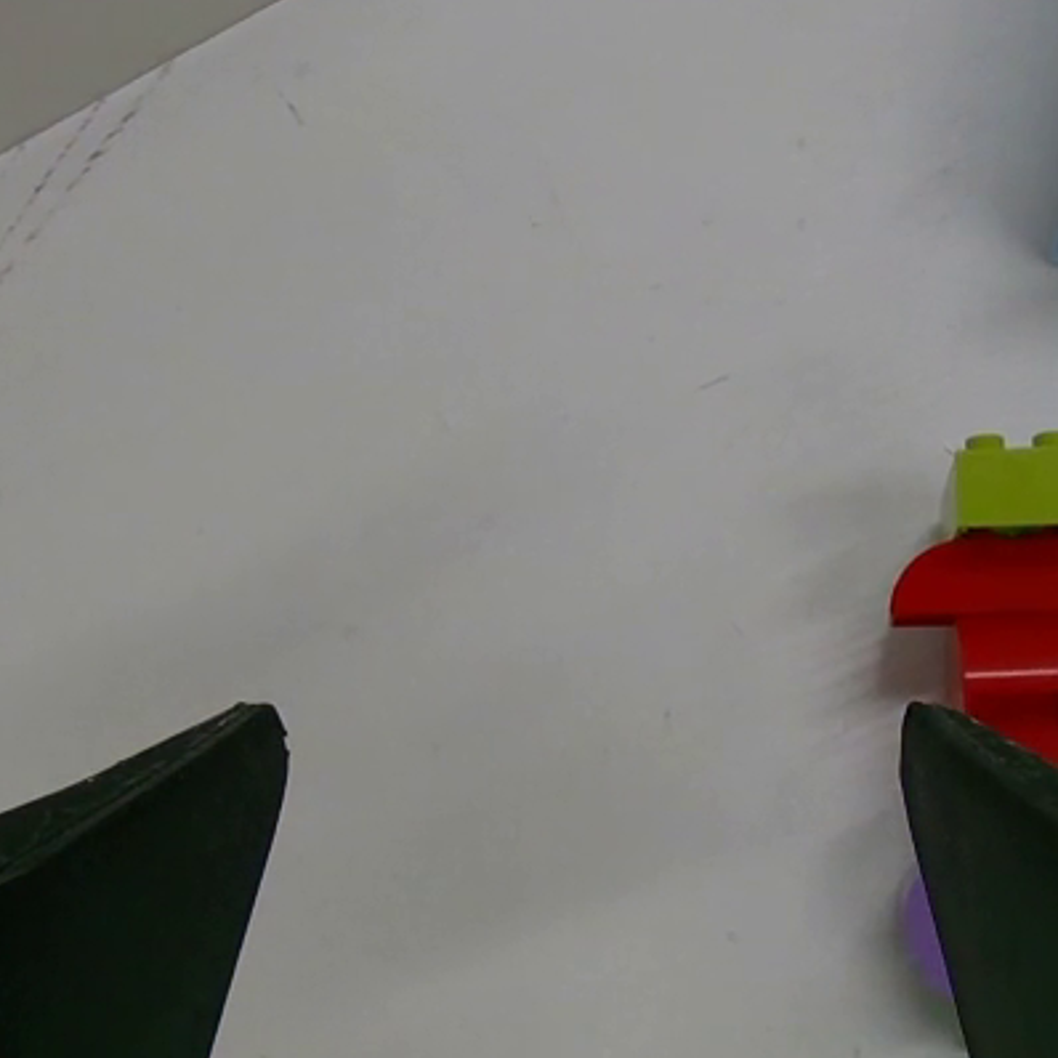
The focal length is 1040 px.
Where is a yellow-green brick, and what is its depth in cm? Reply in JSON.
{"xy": [1024, 482], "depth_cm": 24.7}
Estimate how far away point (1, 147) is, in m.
0.47
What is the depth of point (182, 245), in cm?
42.8
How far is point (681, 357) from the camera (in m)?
0.36
